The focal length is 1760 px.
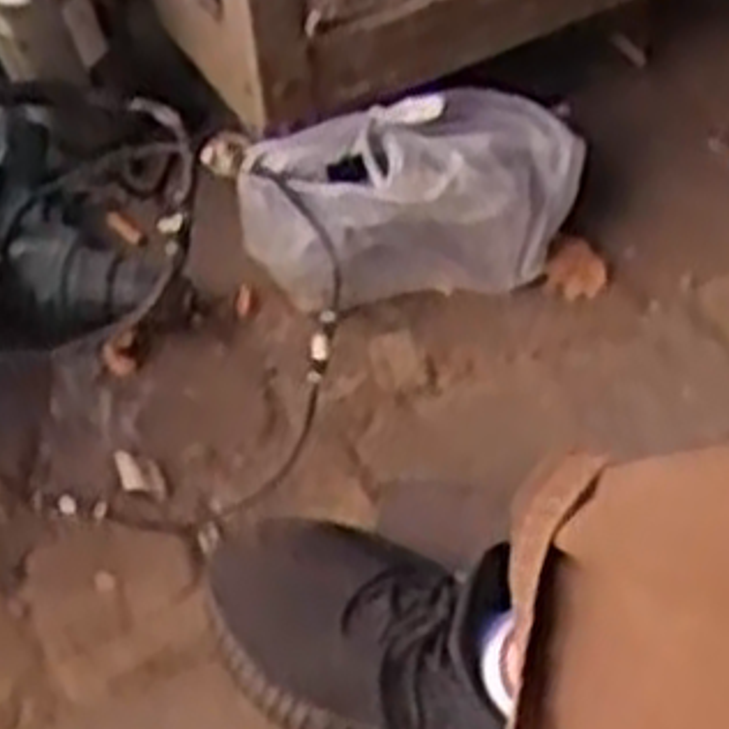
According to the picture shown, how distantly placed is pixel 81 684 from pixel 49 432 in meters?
0.163

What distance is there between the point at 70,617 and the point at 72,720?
0.061m

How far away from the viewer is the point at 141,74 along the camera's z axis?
107.2 cm

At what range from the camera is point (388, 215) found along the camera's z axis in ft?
3.177

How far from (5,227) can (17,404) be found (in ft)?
0.379

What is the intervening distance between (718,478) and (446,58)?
49.0 centimetres

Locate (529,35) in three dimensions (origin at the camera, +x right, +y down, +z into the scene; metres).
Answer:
(0.095, -0.188, 1.011)

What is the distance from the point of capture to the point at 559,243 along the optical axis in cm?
100.0

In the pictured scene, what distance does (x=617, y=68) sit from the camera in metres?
1.057

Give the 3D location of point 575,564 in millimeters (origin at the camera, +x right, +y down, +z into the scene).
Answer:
(75, 70, 616)

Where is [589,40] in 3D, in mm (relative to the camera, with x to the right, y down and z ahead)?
(134, -193, 1049)

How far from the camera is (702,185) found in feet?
3.404

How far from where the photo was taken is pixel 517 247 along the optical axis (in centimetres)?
99.0

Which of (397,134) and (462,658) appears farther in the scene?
(397,134)

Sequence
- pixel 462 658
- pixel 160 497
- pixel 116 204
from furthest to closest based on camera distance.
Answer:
pixel 116 204 → pixel 160 497 → pixel 462 658

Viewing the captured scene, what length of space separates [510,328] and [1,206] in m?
0.301

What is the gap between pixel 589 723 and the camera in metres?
0.610

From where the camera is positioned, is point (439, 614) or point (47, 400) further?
point (47, 400)

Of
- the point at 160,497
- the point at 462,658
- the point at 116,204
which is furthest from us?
the point at 116,204

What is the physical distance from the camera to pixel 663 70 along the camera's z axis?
106.4 cm

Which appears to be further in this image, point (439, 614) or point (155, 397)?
point (155, 397)

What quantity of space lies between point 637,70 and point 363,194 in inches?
8.28

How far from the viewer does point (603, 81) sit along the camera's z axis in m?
1.046
